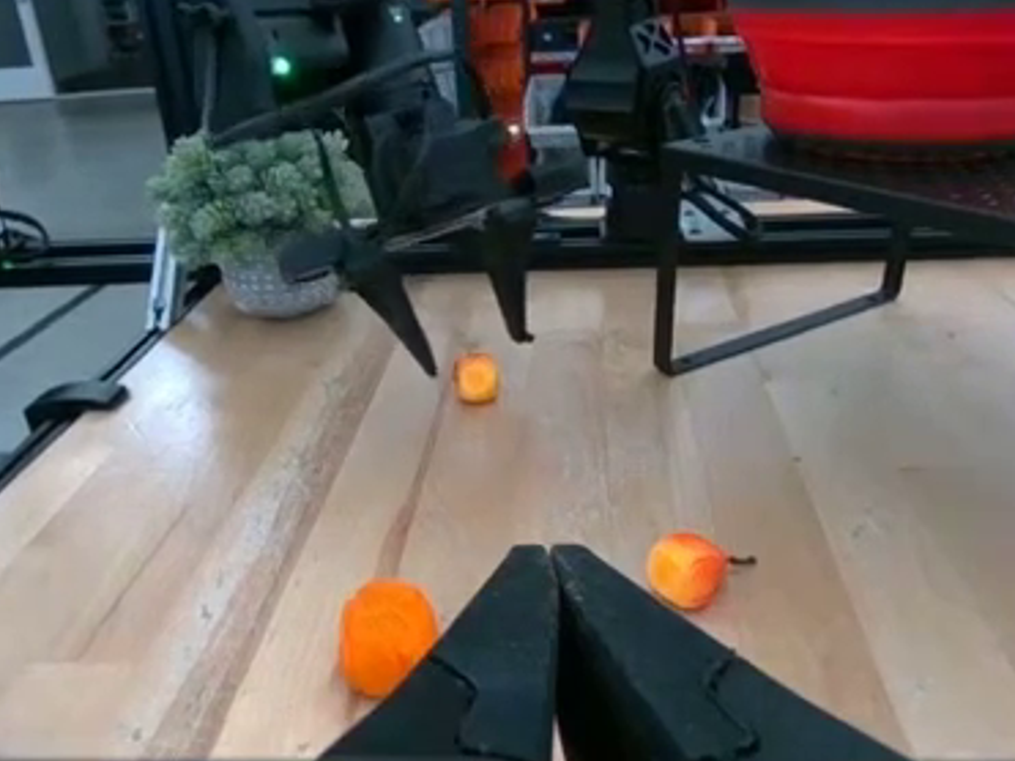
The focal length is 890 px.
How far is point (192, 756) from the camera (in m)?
0.307
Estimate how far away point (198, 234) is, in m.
0.612
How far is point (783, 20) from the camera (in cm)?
39.8
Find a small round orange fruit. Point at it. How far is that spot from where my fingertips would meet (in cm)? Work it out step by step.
Where the fingertips would meet: pixel (543, 581), depth ~ 10.9 cm
Small round orange fruit: pixel (389, 617), depth ~ 32.0 cm
Forward = object depth - fingertip depth = 32.0 - 10.9 = 21.1 cm
Right of the fingertips ~ -3.5 cm
Down from the fingertips ~ 4.9 cm
Straight-line distance = sqrt(forward**2 + right**2 + down**2) = sqrt(21.1**2 + (-3.5)**2 + 4.9**2) = 21.9 cm
